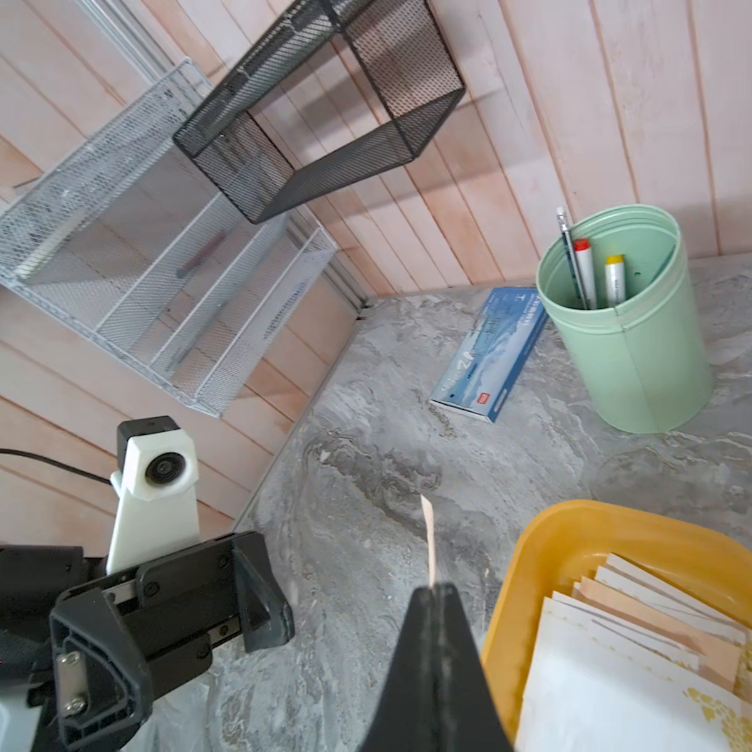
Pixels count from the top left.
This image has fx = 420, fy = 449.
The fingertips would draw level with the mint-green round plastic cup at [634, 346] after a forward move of 225 mm.
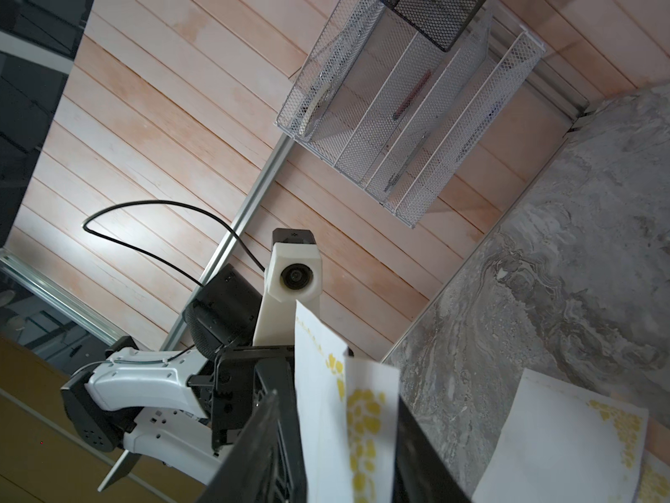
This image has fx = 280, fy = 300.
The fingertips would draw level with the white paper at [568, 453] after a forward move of 73 mm.
